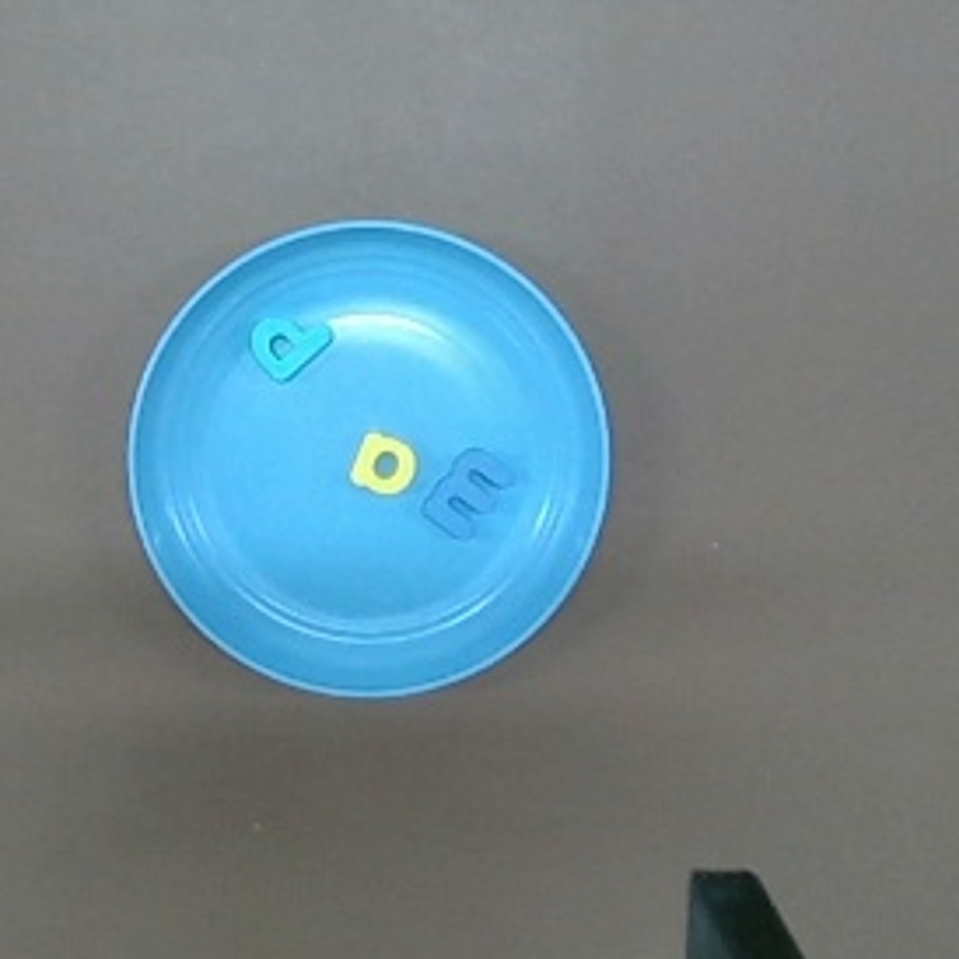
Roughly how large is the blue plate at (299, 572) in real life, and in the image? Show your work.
True span ≈ 19.8 cm
Edge pixels: (127, 460), (610, 460)
Span in pixels = 610 - 127 = 483 px
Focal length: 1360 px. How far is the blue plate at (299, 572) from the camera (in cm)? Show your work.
Depth = focal length × true span / span in pixels = 1360 × 19.8 / 483 = 55.8 cm
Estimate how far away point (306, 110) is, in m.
0.57
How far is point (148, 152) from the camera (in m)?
0.57
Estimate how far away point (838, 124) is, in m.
0.57
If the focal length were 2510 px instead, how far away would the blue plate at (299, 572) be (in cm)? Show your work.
Depth = focal length × true span / span in pixels = 2510 × 19.8 / 483 = 102.9 cm
